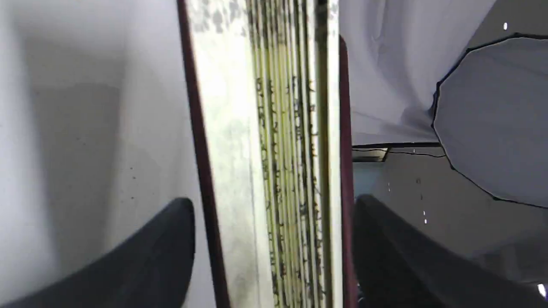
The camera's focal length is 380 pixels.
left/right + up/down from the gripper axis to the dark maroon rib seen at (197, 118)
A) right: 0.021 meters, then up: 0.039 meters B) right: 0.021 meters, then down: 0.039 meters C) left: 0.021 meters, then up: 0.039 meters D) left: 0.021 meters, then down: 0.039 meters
C) left: 0.021 meters, then up: 0.039 meters
